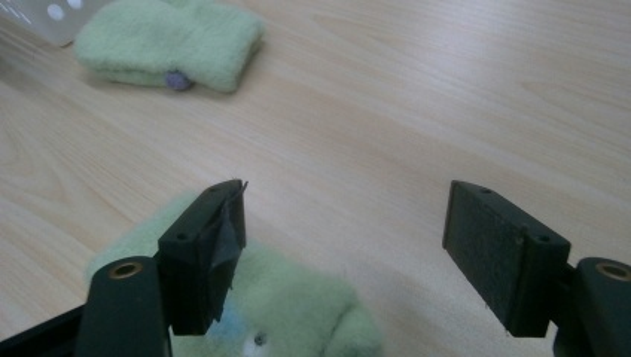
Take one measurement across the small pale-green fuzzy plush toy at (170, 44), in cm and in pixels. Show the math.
Real size ≈ 11.7 cm
Edges: (75, 41), (258, 47)
Size in the image = √((258 − 75)² + (47 − 41)²) = 183 px
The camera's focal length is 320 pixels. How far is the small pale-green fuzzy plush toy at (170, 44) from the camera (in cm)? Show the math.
Depth = focal length × real size / size in the image = 320 × 11.7 / 183 = 20.5 cm
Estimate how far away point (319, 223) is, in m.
0.151
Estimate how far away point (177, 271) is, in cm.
6.6
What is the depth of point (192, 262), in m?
0.065
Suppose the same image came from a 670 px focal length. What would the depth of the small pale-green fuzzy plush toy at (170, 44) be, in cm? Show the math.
Depth = focal length × real size / size in the image = 670 × 11.7 / 183 = 42.8 cm
